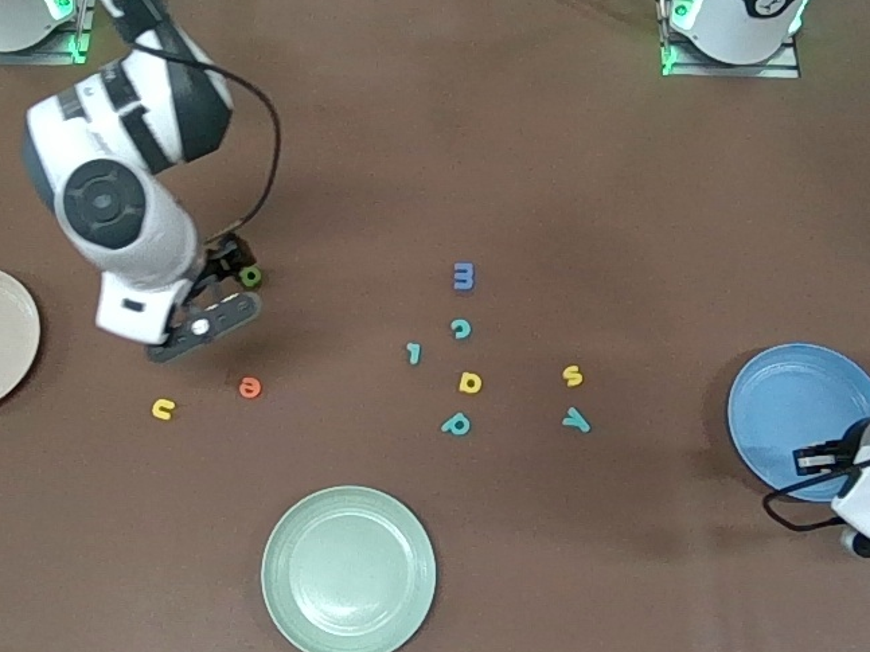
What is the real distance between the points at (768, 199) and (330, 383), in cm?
64.4
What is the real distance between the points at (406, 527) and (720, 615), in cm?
37.1
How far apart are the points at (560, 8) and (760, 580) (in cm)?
83.6
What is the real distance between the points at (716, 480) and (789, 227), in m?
0.373
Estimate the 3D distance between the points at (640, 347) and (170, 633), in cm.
67.5
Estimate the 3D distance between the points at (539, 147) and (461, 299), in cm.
25.5
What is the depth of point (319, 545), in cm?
103.7
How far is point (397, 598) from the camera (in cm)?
101.8
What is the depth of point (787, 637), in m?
1.007
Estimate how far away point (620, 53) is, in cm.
126.8
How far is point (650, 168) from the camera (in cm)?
120.5
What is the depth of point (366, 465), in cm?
107.4
